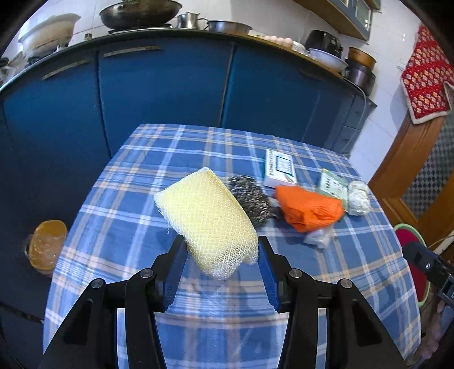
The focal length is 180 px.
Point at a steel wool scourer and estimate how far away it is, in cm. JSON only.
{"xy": [251, 198], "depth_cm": 18.7}
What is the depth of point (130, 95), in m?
0.369
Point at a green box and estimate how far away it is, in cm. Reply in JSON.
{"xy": [332, 183], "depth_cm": 25.5}
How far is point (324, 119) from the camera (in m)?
0.745
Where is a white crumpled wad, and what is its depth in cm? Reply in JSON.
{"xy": [359, 197], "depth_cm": 21.8}
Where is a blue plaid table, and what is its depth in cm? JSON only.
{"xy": [141, 210], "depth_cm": 19.7}
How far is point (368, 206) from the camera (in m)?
0.213
